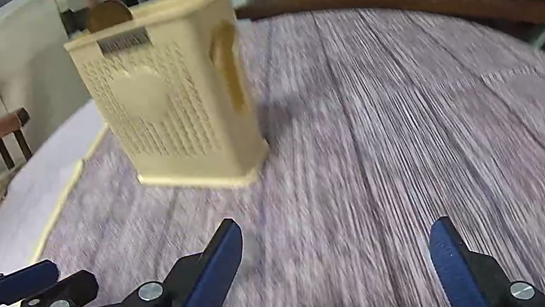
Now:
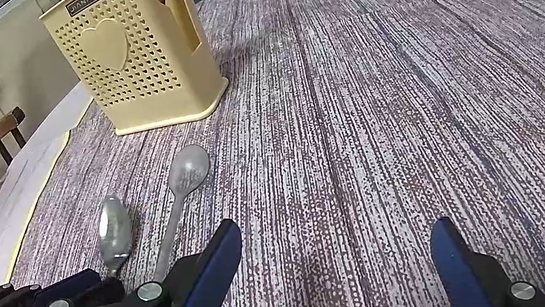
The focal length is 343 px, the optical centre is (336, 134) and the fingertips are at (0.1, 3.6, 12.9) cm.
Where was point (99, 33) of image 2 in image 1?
[135, 80]
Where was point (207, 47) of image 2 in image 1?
[251, 109]
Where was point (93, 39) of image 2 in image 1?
[126, 85]
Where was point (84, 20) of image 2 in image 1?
[119, 64]
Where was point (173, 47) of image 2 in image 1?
[218, 109]
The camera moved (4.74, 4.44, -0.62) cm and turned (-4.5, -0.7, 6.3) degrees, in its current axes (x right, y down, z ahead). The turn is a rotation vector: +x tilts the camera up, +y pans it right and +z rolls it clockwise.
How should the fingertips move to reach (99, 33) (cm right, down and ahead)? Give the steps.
Match in image 1: (135, 80)
Lens distortion: too large to triangulate
Depth ≈ 22.7 cm
Right of the camera ≈ -19.9 cm
Down from the camera ≈ -8.5 cm
Offset = (right, down, depth) − fingertips = (-19.9, -8.5, 22.7) − (0.1, 3.6, 12.9) = (-20.0, -12.1, 9.8) cm
Between the fingers? no
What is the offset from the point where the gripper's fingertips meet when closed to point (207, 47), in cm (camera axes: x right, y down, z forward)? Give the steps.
Match in image 1: (251, 109)
Lens distortion: too large to triangulate
Depth ≈ 29.4 cm
Right of the camera ≈ -11.9 cm
Down from the camera ≈ -8.0 cm
Offset = (right, down, depth) − fingertips = (-11.9, -8.0, 29.4) − (0.1, 3.6, 12.9) = (-12.0, -11.6, 16.5) cm
Between the fingers? no
